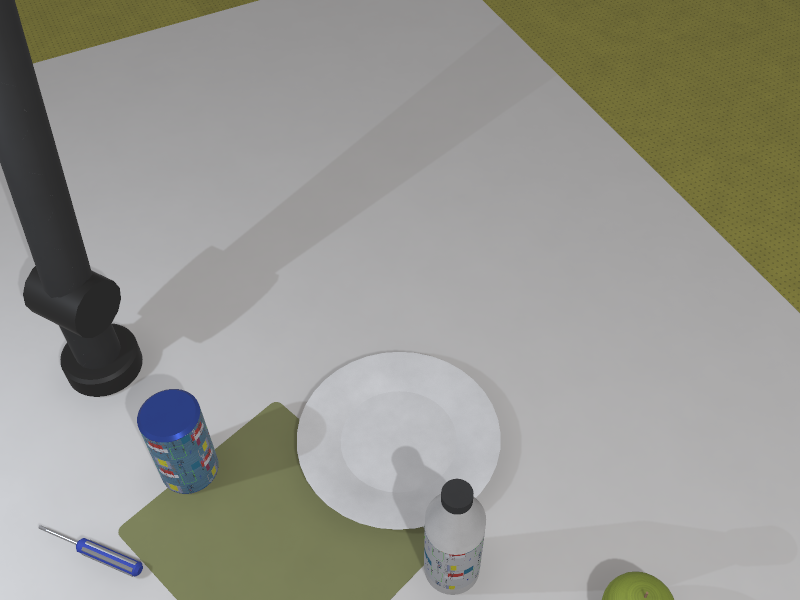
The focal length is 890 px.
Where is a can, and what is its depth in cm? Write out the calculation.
Pixel: (178, 440)
Opposite edges: (150, 452), (207, 430)
Apparent span = sqrt((207 - 150)^2 + (452 - 430)^2) = 61 px
Real span ≈ 6.2 cm
Depth = focal length * real span / apparent span = 890 * 6.2 / 61 = 90.5 cm
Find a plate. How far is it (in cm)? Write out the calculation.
Pixel: (396, 437)
Opposite edges: (311, 486), (483, 391)
Apparent span = sqrt((483 - 311)^2 + (486 - 391)^2) = 196 px
Real span ≈ 23.5 cm
Depth = focal length * real span / apparent span = 890 * 23.5 / 196 = 106.7 cm
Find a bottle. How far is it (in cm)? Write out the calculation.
Pixel: (454, 538)
Opposite edges: (424, 535), (483, 538)
Apparent span = sqrt((483 - 424)^2 + (538 - 535)^2) = 59 px
Real span ≈ 5.7 cm
Depth = focal length * real span / apparent span = 890 * 5.7 / 59 = 86.0 cm
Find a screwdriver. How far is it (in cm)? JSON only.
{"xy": [103, 554], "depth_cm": 95.3}
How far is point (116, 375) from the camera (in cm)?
108.0
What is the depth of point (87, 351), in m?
1.06
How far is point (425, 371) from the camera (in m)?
1.10
